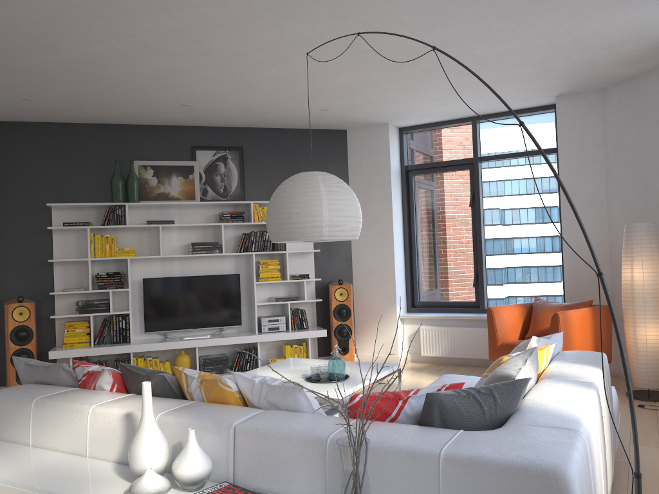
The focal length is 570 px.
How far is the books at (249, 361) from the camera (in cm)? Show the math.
Opposite edges: (250, 348), (248, 371)
Real size ≈ 27.2 cm
Size in the image = sqrt((250 - 248)^2 + (371 - 348)^2) = 23 px
Distance = focal length * real size / size in the image = 570 * 27.2 / 23 = 674.1 cm
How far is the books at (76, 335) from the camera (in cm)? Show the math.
Opposite edges: (64, 335), (89, 334)
Real size ≈ 28.0 cm
Size in the image = sqrt((89 - 64)^2 + (335 - 334)^2) = 25 px
Distance = focal length * real size / size in the image = 570 * 28.0 / 25 = 638.4 cm
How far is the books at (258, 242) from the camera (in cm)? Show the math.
Opposite edges: (258, 231), (258, 251)
Real size ≈ 24.8 cm
Size in the image = 251 - 231 = 20 px
Distance = focal length * real size / size in the image = 570 * 24.8 / 20 = 706.8 cm
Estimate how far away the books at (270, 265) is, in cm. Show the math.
Opposite edges: (258, 265), (279, 263)
Real size ≈ 25.9 cm
Size in the image = sqrt((279 - 258)^2 + (265 - 263)^2) = 21 px
Distance = focal length * real size / size in the image = 570 * 25.9 / 21 = 703.0 cm
